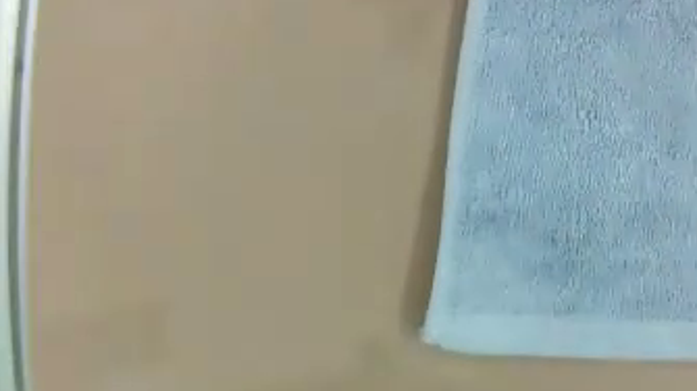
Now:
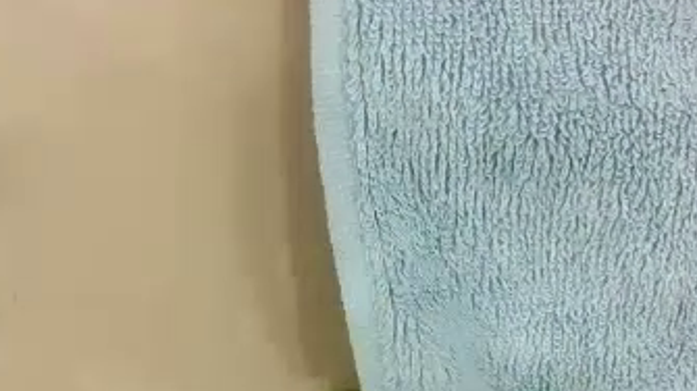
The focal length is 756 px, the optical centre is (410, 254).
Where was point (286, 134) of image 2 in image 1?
[426, 121]
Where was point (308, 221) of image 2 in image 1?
[431, 168]
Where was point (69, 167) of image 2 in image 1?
[300, 122]
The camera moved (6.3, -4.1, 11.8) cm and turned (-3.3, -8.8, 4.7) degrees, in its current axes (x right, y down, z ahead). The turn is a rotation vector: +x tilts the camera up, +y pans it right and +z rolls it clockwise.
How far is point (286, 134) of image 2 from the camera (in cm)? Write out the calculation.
In image 1: (426, 121)
Lens distortion: small
Corrected for the turn = (426, 121) rotated by (3.3, 8.8, -4.7) degrees = (531, 68)
Shift in x = 531 - 286 = 245 px
Pixels from centre = 531 - 410 = 121 px
Depth = (focal length * move right - pixels from centre * move ahead) / shift = (756 * 6.3 - 121 * 11.8) / 245 = (4762.8 - 1427.8) / 245 = 3335 / 245 = 13.6 cm
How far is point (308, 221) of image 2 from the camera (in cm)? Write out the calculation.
In image 1: (431, 168)
Lens distortion: small
Corrected for the turn = (431, 168) rotated by (3.3, 8.8, -4.7) degrees = (540, 116)
Shift in x = 540 - 308 = 232 px
Pixels from centre = 540 - 410 = 130 px
Depth = (focal length * move right - pixels from centre * move ahead) / shift = (756 * 6.3 - 130 * 11.8) / 232 = (4762.8 - 1534) / 232 = 3228.8 / 232 = 13.9 cm
